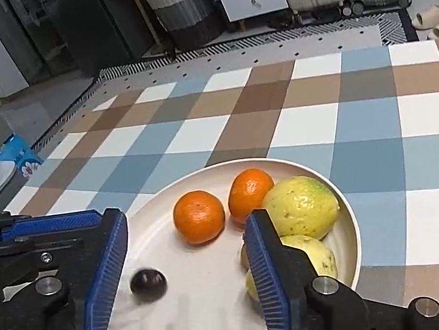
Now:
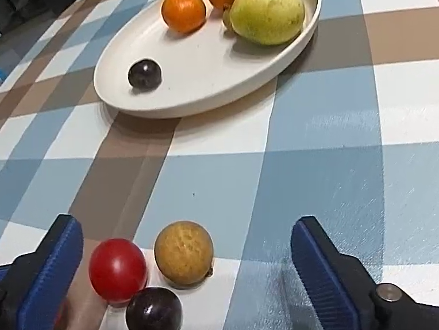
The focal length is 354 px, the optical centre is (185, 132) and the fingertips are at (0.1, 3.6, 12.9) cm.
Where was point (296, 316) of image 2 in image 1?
out of view
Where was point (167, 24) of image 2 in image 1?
[179, 232]
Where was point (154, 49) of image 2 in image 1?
[163, 255]
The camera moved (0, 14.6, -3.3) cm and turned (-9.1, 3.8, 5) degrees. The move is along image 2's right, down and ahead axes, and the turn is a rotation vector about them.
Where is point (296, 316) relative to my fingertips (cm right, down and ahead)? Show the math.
In image 1: out of view, so can't triangulate
Depth ≈ 14.3 cm
Right of the camera ≈ 5.2 cm
Down from the camera ≈ 8.5 cm
Offset = (right, down, depth) - fingertips = (5.2, 8.5, 14.3) - (0.1, 3.6, 12.9) = (5.1, 4.9, 1.4) cm
Would the fingertips close on that exact spot? no
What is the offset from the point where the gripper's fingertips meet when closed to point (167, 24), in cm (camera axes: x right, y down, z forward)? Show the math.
In image 1: (179, 232)
Lens distortion: small
Without the rotation = (179, 232) rotated by (9.1, -3.8, -5) degrees = (162, 175)
Disparity in y = 175 - 24 = 151 px
Pixels from centre = 175 - 132 = 43 px
Depth = (focal length · move down - pixels from centre · move ahead) / disparity = (354 · 14.6 - 43 · (-3.3)) / 151 = (5168.4 - (-141.9)) / 151 = 5310.3 / 151 = 35.2 cm
Right of the camera ≈ -1.8 cm
Down from the camera ≈ -11.1 cm
Offset = (right, down, depth) - fingertips = (-1.8, -11.1, 35.2) - (0.1, 3.6, 12.9) = (-1.9, -14.7, 22.3) cm
Would the fingertips close on that exact spot? no
